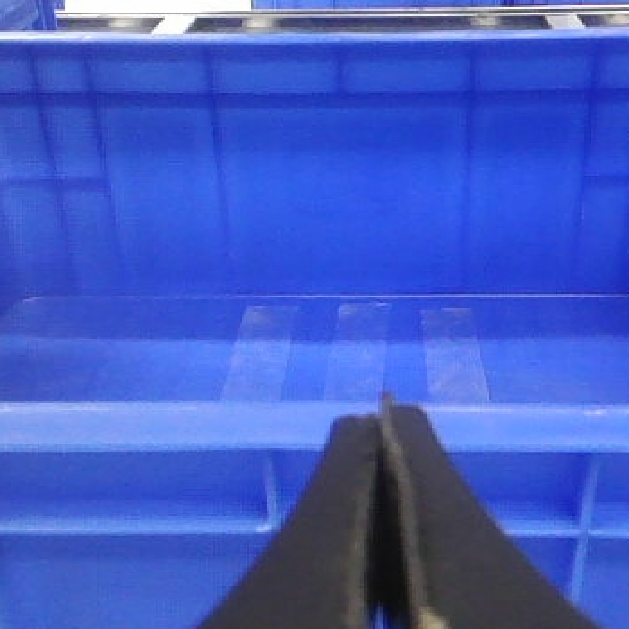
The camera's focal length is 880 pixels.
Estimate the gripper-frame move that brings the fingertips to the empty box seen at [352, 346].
left 0.9 centimeters / down 14.6 centimeters / forward 31.6 centimeters

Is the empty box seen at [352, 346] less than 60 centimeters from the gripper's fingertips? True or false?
true

